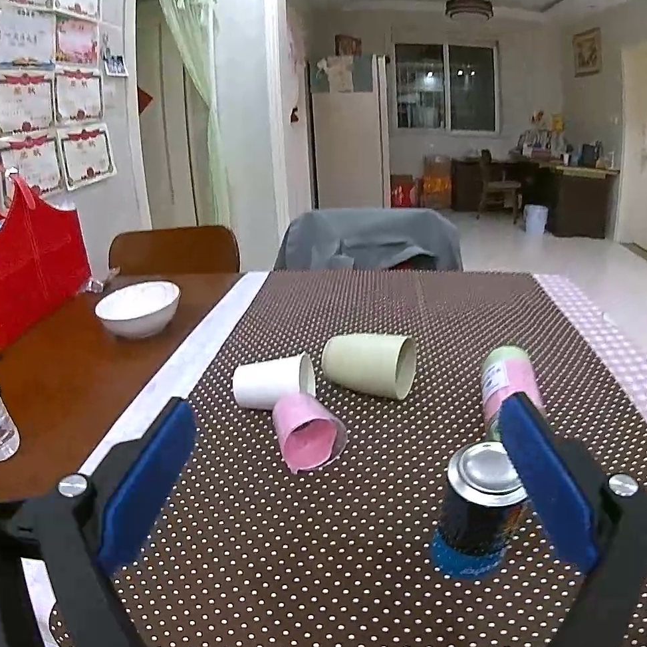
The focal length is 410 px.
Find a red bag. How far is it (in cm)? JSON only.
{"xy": [33, 264], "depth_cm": 72.9}
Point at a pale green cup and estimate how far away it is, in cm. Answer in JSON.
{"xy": [373, 364], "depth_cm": 47.9}
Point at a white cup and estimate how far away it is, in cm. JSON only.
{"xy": [258, 384], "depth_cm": 46.3}
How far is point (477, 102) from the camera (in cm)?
459.6
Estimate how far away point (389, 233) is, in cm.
114.4
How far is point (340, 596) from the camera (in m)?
0.256
